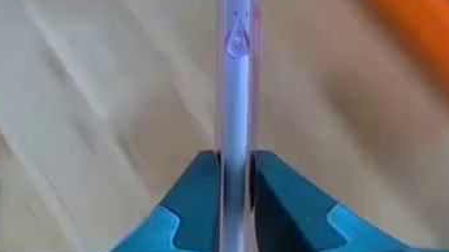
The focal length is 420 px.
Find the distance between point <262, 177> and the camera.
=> 8.9 centimetres.
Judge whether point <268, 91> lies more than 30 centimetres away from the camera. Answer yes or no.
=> No.
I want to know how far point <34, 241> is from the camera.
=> 19.9 centimetres.
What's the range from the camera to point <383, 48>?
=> 20.9 centimetres.
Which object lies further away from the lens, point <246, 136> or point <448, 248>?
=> Point <448, 248>.
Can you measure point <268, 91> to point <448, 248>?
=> 10.6 centimetres.
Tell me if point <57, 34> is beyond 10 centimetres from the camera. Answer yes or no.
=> Yes.
